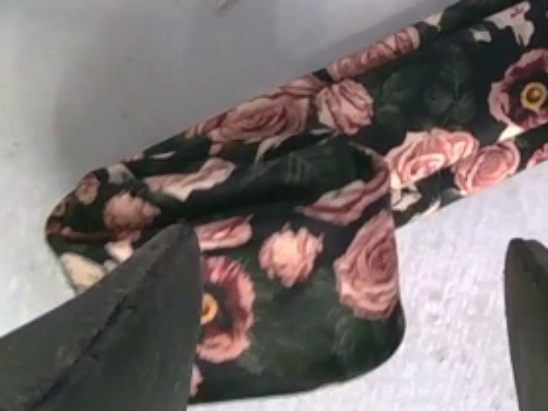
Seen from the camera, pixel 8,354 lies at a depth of 9.7 cm.
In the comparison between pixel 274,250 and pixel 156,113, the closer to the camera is pixel 274,250.
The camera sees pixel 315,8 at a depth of 19.5 cm.
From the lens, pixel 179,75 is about 19.5 cm away.
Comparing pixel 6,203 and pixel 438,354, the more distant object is pixel 438,354.
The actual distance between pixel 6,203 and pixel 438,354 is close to 12.4 cm.
